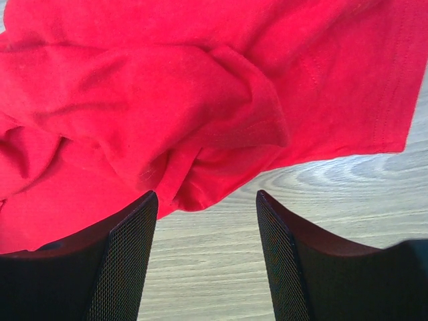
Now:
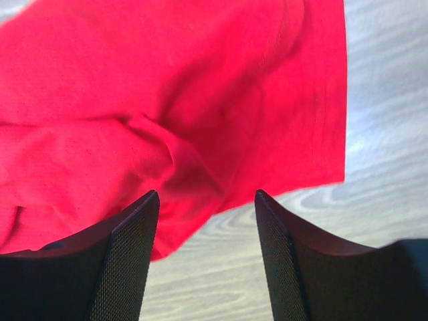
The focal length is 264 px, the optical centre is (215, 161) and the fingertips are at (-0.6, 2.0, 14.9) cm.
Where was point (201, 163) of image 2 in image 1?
[278, 107]
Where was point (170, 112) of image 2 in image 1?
[255, 47]
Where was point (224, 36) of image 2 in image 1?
out of view
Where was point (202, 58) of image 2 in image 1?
out of view
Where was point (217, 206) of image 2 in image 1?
[268, 163]
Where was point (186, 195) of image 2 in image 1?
[247, 143]
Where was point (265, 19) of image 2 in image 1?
out of view
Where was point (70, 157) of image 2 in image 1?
[137, 85]
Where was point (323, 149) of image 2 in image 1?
[388, 116]
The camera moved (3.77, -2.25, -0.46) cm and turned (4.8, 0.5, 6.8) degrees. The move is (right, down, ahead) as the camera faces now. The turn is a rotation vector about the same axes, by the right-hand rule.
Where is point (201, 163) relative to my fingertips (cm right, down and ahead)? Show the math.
Match in image 1: (278, 107)
Lens distortion: small
Corrected for the turn = (278, 107) rotated by (-4.8, -0.5, -6.8) degrees = (269, 123)
Shift in x = 269 − 201 = 68 px
Pixels from centre = 269 − 215 = 54 px
Depth = (focal length × move right − pixels from centre × move ahead) / shift = (264 × 3.77 − 54 × (-0.46)) / 68 = (995.28 − (-24.84)) / 68 = 1020.12 / 68 = 15.0 cm
Right of the camera = (x − centre x) × depth / focal length = (201 − 215) × 15.0 / 264 = -0.8 cm
Down from the camera = (y − centre y) × depth / focal length = (163 − 161) × 15.0 / 264 = 0.1 cm
Offset = (right, down, depth) − fingertips = (-0.8, 0.1, 15.0) − (-0.6, 2.0, 14.9) = (-0.2, -1.9, 0.1) cm
Between the fingers? maybe
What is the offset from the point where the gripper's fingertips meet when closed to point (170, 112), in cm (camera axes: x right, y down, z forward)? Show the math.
Match in image 1: (255, 47)
Lens distortion: small
Corrected for the turn = (255, 47) rotated by (-4.8, -0.5, -6.8) degrees = (239, 69)
Shift in x = 239 − 170 = 69 px
Pixels from centre = 239 − 215 = 24 px
Depth = (focal length × move right − pixels from centre × move ahead) / shift = (264 × 3.77 − 24 × (-0.46)) / 69 = (995.28 − (-11.04)) / 69 = 1006.32 / 69 = 14.6 cm
Right of the camera = (x − centre x) × depth / focal length = (170 − 215) × 14.6 / 264 = -2.5 cm
Down from the camera = (y − centre y) × depth / focal length = (112 − 161) × 14.6 / 264 = -2.7 cm
Offset = (right, down, depth) − fingertips = (-2.5, -2.7, 14.6) − (-0.6, 2.0, 14.9) = (-1.9, -4.7, -0.3) cm
Between the fingers? no
